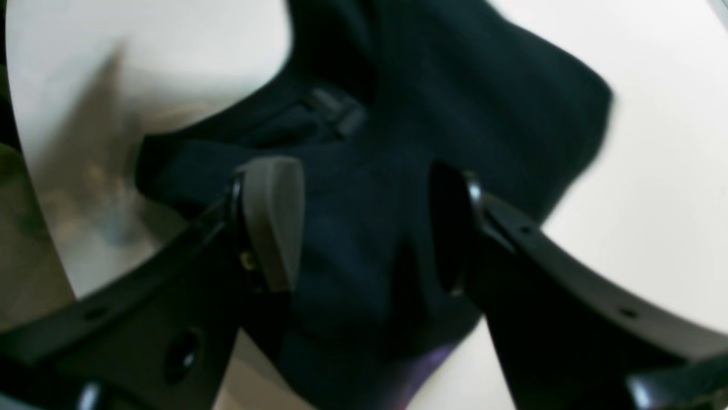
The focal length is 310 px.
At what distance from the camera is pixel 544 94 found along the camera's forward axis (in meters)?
0.214

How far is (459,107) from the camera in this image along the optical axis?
20.5cm

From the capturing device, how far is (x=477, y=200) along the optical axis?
8.8cm

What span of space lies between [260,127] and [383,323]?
133 millimetres

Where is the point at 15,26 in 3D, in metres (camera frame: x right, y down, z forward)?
(-0.247, -0.126, 0.213)

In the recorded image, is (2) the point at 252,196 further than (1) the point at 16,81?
No

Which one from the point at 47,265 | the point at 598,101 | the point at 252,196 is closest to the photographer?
the point at 252,196

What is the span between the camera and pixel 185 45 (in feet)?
0.738

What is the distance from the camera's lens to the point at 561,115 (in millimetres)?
213

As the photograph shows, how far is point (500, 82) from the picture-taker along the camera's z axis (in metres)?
0.210

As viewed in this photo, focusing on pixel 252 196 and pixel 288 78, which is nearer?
pixel 252 196

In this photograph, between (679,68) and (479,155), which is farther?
(679,68)

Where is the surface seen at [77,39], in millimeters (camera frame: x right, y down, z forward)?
(-204, -118, 217)

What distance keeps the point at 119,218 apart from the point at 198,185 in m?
0.070

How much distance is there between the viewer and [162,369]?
60mm

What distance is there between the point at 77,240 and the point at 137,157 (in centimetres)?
6.1

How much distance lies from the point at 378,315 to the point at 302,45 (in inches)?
7.23

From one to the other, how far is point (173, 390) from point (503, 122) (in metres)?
0.215

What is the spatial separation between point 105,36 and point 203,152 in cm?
14.0

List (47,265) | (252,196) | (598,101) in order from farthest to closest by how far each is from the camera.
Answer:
(598,101) > (47,265) > (252,196)

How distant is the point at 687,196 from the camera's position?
24.3cm

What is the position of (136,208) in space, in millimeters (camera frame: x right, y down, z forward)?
(-144, 2, 196)

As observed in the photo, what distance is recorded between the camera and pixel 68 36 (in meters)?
0.217
